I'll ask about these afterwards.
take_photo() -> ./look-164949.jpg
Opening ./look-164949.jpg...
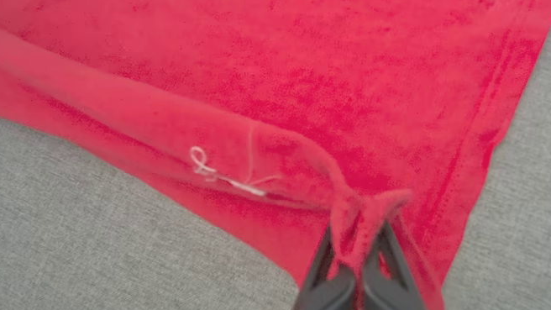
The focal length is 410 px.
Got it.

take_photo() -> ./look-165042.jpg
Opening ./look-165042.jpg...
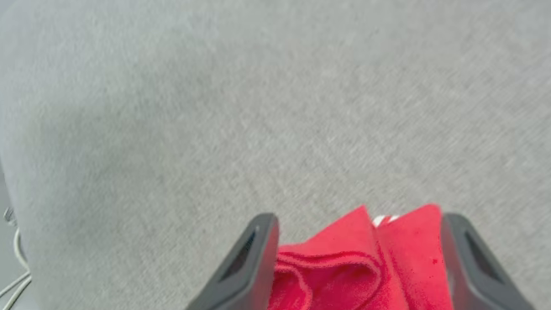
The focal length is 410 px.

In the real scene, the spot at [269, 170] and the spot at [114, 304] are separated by 4.7 inches, point to point.
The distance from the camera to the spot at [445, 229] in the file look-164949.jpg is 6.6 inches.
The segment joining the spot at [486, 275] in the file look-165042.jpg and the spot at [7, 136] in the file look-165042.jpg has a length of 16.0 inches.
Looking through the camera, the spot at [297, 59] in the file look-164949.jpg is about 8.5 inches away.
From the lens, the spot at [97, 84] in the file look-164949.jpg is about 8.1 inches away.
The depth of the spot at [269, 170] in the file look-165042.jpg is 9.8 inches.
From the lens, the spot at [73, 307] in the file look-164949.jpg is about 7.9 inches away.
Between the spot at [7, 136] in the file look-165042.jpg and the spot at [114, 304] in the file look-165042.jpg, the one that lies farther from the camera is the spot at [7, 136] in the file look-165042.jpg.
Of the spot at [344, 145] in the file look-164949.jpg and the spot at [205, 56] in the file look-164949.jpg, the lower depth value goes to the spot at [344, 145] in the file look-164949.jpg.
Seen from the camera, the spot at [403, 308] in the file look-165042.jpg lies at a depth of 6.3 inches.
